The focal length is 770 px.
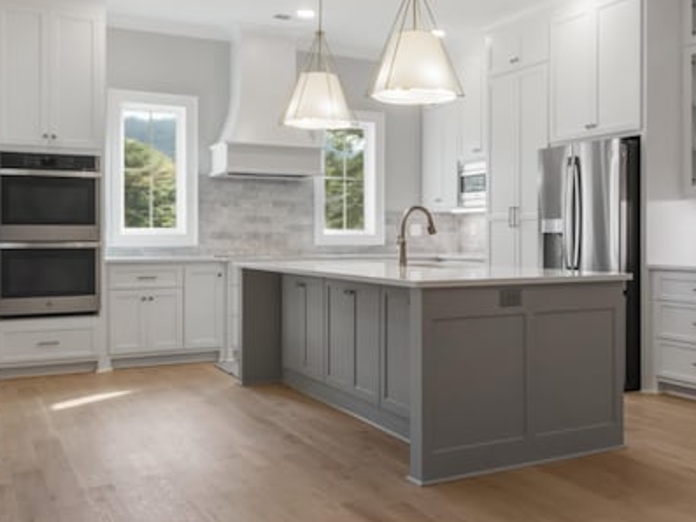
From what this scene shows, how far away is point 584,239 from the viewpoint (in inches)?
205

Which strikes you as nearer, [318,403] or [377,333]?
[377,333]

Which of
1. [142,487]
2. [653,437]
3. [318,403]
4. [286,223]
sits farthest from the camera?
[286,223]

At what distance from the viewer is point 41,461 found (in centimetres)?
364

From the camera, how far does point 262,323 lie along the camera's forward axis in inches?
216

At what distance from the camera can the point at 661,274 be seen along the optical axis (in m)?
4.81

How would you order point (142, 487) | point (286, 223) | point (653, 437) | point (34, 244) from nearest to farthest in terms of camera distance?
point (142, 487)
point (653, 437)
point (34, 244)
point (286, 223)

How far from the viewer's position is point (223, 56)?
269 inches

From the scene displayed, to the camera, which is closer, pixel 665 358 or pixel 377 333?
pixel 377 333

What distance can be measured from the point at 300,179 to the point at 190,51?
58.6 inches

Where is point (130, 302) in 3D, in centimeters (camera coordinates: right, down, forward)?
(-167, 31, 610)

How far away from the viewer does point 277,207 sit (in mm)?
7082

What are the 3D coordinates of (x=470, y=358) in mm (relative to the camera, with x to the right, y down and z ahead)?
(521, 411, 3234)

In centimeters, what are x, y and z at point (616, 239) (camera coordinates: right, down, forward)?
(178, -14, 495)

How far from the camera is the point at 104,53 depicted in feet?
19.3

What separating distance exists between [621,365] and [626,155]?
1844 millimetres

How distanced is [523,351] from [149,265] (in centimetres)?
363

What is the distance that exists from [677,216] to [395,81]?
249 cm

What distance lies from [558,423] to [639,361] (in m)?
1.80

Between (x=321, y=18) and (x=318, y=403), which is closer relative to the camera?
(x=318, y=403)

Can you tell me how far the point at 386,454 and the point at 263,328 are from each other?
2065 millimetres

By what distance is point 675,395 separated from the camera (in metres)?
4.80

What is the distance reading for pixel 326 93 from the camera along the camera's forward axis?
456cm
